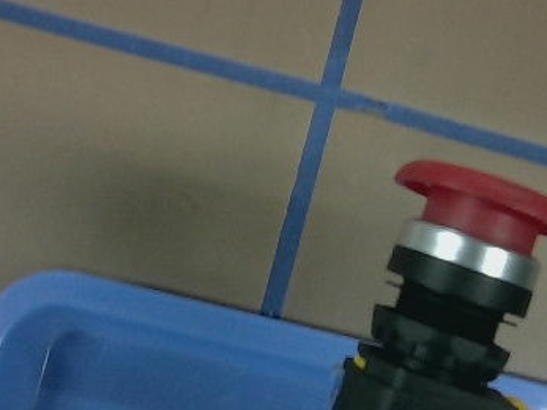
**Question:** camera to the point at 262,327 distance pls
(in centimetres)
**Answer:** 32.5

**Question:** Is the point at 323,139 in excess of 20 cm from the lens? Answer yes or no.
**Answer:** Yes

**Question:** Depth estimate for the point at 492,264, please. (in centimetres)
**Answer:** 13.1

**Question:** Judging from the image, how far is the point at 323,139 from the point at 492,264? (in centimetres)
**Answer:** 24.6

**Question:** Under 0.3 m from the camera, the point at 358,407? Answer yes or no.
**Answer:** Yes

